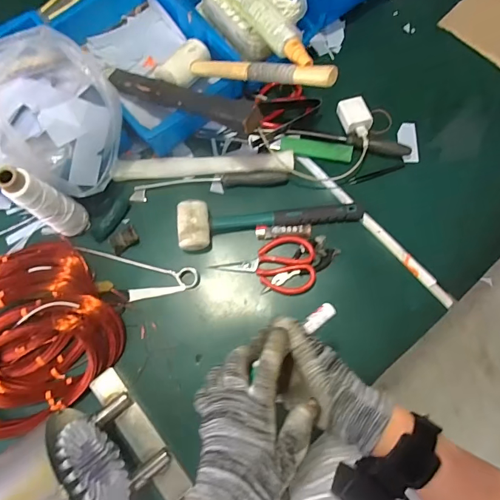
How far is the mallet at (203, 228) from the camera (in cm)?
60.6
